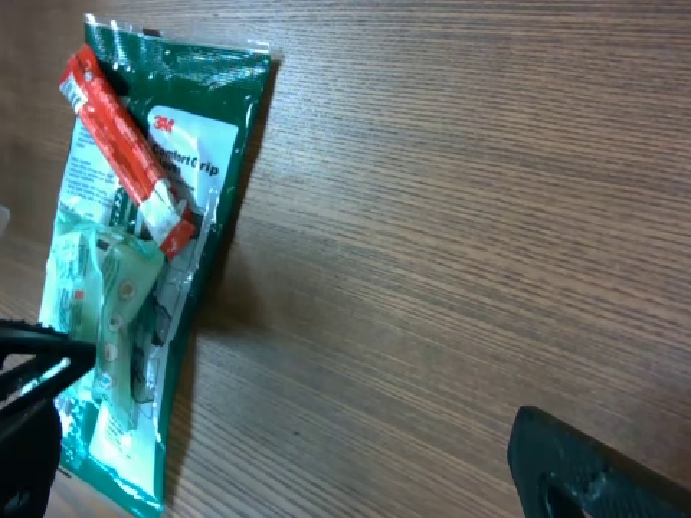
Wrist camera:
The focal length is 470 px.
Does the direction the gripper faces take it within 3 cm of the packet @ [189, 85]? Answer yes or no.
No.
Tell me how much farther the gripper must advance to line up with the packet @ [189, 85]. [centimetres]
Roughly 20.9 cm ahead of the tips.
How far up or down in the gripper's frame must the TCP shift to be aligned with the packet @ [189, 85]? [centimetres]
Move 5.0 cm up.
